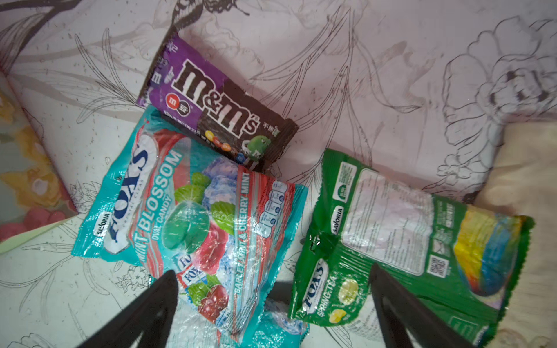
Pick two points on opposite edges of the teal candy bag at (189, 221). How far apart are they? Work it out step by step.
True size ≈ 16.4 cm
Edge pixels: (105, 177), (278, 268)
Size in pixels = sqrt((278 - 105)^2 + (268 - 177)^2) = 195 px
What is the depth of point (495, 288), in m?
0.137
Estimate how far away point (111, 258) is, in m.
0.169
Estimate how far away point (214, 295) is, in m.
0.161
